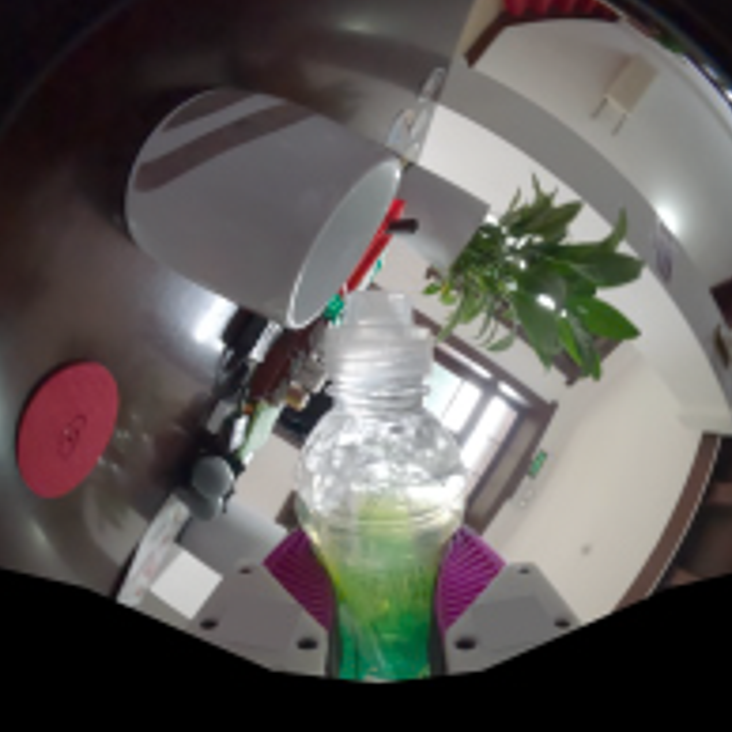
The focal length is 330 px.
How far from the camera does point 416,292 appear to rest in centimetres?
340.2

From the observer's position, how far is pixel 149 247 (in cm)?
11.1

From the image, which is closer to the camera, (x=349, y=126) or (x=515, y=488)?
(x=349, y=126)

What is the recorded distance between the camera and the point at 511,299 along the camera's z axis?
51.7 centimetres

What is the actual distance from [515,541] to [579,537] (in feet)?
3.11

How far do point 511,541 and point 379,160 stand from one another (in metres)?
4.00

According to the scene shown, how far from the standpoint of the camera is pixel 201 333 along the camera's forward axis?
0.24 meters

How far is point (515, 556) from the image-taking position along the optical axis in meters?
2.88

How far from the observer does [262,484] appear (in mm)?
3210

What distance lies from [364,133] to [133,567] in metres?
0.55

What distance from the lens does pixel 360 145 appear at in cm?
9.5

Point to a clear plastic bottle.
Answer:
(375, 473)

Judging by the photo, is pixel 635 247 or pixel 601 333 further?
pixel 635 247

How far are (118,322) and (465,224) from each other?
0.50m

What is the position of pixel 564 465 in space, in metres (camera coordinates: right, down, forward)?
(2.205, 1.094, 3.073)

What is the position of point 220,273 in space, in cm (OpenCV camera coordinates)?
(-5.2, -3.3, 10.6)

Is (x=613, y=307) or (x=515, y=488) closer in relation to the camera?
(x=613, y=307)

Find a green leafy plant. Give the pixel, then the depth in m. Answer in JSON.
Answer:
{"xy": [541, 284], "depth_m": 0.448}

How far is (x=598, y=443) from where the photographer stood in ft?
9.03
